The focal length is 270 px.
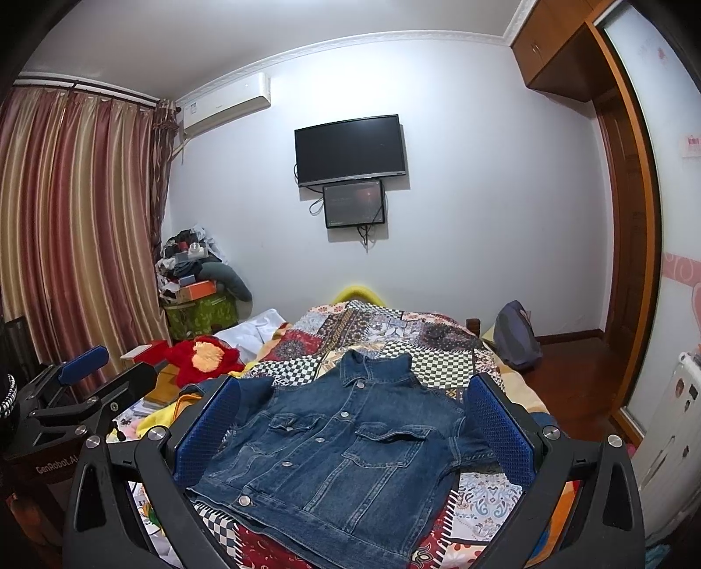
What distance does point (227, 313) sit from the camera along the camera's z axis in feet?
6.46

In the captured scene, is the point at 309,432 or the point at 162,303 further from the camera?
the point at 162,303

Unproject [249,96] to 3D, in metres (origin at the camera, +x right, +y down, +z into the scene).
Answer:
(-0.811, -1.543, 1.561)

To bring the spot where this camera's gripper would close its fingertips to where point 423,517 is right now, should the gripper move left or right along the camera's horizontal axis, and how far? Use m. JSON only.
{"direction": "right", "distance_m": 0.080}

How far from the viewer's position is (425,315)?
1126 millimetres

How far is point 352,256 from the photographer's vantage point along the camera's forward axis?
189.5cm

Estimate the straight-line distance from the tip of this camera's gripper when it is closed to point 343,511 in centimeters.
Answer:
25.7

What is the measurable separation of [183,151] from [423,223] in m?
2.27

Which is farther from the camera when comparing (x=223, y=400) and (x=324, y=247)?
(x=324, y=247)

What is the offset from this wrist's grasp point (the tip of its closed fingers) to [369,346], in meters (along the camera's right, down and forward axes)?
(0.047, 0.124, 0.701)

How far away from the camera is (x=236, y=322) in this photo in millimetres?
2098

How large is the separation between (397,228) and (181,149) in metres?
2.16

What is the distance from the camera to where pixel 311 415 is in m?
0.55

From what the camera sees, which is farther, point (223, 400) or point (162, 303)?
point (162, 303)

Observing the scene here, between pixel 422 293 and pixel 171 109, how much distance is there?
9.358 ft

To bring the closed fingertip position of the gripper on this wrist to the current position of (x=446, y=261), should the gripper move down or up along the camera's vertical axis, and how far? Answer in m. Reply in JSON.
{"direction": "up", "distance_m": 0.268}

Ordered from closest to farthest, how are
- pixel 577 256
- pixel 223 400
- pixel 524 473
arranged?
1. pixel 524 473
2. pixel 223 400
3. pixel 577 256

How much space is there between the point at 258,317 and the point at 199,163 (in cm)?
164.6

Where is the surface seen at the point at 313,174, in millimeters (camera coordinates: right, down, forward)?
(-284, -831, 1719)

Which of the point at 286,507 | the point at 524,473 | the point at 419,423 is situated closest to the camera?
the point at 524,473

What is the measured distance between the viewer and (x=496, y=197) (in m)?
1.59

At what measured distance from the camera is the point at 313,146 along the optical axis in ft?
5.46

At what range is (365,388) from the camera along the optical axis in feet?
2.03

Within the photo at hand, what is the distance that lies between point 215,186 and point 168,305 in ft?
3.46

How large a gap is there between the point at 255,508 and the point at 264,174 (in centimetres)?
207.6

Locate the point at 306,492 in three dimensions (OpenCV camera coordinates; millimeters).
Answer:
(-62, 262, 282)

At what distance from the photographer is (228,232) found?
6.613 feet
